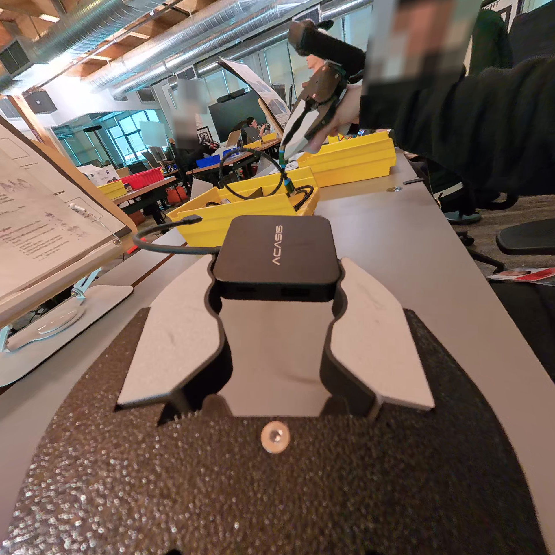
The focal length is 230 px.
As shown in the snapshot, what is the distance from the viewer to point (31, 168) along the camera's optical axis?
37.6cm

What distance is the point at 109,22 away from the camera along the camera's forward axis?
10.277 feet

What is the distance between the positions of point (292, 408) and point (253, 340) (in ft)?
0.31

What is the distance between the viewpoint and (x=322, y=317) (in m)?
0.28

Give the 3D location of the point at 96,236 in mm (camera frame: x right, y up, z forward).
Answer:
(-308, 70, 395)

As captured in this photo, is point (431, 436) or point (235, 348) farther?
point (235, 348)

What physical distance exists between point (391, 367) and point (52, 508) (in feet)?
0.26

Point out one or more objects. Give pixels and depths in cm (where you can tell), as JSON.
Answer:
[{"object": "black switch", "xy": [276, 249], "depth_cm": 11.9}, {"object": "grey table", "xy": [390, 240], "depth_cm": 38.4}, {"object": "short black lead", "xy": [168, 249], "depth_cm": 15.2}, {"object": "printed sheet", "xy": [45, 210], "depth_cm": 36.3}, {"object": "yellow bin", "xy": [234, 210]}]

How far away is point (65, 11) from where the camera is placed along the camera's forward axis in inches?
144.74

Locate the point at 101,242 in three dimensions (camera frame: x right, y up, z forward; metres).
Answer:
(-0.300, 0.059, 0.395)

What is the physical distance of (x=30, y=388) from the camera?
0.30 m

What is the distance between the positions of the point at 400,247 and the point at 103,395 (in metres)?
0.39

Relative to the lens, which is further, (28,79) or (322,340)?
(28,79)

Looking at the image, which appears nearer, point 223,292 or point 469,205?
point 223,292

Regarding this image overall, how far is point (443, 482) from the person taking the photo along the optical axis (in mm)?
43

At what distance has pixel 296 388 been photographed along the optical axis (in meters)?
0.21

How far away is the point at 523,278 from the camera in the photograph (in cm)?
35.2

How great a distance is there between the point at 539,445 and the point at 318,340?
0.16 m
